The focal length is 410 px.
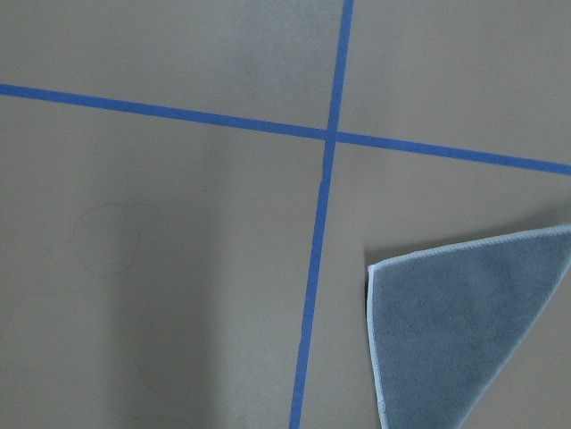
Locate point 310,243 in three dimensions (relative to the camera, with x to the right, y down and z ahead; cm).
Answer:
(2.3, 3.0, 41.1)

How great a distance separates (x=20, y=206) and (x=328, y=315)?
317 millimetres

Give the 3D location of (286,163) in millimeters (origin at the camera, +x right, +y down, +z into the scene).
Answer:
(0, -50, 414)

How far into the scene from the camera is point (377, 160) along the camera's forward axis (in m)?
0.42

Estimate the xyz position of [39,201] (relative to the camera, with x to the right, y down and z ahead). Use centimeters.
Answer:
(-23.8, -1.1, 39.8)

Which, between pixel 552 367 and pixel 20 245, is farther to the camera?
pixel 552 367

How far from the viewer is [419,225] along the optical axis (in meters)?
0.42

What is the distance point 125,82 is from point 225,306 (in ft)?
0.79

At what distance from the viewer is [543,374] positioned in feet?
1.38

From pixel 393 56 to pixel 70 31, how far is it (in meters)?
0.33

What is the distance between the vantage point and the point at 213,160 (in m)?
0.41

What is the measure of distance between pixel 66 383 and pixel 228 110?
0.30 meters

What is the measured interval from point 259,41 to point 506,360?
0.41m

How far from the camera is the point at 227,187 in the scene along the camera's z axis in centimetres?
40.9

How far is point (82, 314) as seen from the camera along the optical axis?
39.5cm

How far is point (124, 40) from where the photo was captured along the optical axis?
0.41 meters

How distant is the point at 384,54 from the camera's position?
42.7cm

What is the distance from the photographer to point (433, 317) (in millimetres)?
413

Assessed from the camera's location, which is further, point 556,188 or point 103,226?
point 556,188

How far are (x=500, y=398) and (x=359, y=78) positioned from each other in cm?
35.5
